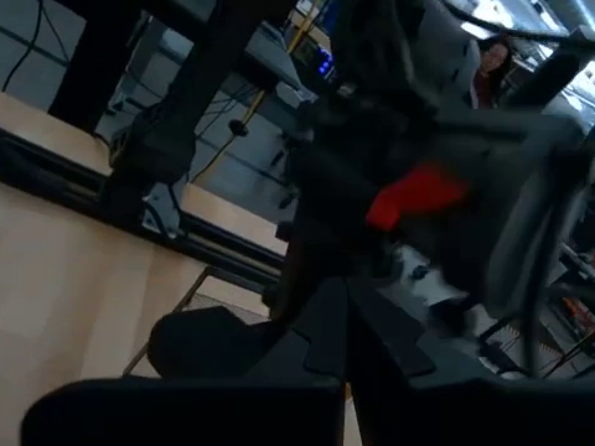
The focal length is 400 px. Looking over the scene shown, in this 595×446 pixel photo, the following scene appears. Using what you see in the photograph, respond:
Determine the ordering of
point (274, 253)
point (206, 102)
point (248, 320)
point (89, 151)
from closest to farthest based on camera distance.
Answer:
1. point (248, 320)
2. point (206, 102)
3. point (89, 151)
4. point (274, 253)

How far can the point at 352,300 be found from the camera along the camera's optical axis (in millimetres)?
88

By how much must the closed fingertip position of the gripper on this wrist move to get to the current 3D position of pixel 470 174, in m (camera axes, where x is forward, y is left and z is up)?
(0.042, -0.053, 0.038)

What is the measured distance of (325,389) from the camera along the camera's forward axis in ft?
0.11

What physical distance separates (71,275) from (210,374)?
36.0 cm

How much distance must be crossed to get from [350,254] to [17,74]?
236.0 cm

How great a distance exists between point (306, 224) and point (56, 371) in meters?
0.31

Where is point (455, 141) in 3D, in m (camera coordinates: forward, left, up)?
(0.165, -0.065, 0.033)

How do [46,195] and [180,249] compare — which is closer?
[46,195]

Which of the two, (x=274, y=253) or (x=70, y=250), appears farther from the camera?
(x=274, y=253)

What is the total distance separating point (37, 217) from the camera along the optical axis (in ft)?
1.58

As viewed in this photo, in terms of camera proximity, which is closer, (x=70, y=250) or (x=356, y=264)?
(x=356, y=264)

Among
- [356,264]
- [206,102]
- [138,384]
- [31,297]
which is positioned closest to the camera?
[138,384]

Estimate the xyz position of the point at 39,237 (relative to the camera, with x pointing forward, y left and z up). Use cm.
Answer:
(46.4, 29.6, -1.6)

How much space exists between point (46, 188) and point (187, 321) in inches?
16.32

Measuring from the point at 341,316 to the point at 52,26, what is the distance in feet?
9.55

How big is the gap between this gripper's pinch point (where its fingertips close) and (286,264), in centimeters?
12.2

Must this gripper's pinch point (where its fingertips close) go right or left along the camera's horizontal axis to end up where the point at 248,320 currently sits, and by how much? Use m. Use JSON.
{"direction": "left", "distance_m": 0.055}

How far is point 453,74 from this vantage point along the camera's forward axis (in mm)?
214

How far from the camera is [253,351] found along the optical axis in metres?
0.19

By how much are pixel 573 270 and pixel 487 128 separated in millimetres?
2787

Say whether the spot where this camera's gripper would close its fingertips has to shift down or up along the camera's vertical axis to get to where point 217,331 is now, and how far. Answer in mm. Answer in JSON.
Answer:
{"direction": "down", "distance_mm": 32}

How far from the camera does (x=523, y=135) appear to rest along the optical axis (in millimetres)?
150

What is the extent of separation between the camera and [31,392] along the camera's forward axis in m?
0.35

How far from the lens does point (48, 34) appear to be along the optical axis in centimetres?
242.6

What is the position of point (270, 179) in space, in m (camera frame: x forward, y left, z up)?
(2.914, 0.190, 0.315)

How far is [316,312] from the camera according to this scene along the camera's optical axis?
8.1cm
